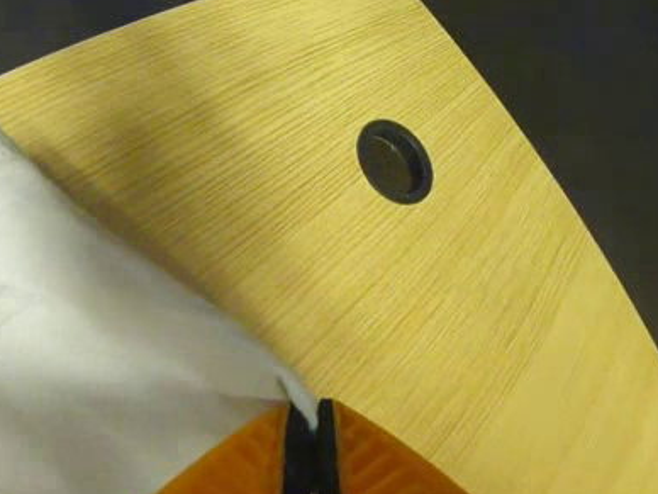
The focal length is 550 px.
Measured from the camera, point (94, 352) is 0.174 m away.
Measured from the camera, the wooden table at (519, 314) is 0.364 m away.
Measured from the camera, point (228, 265) is 0.262 m away.
Measured from the camera, point (334, 80) is 0.333 m away.
Measured from the camera, point (175, 238) is 0.253 m away.
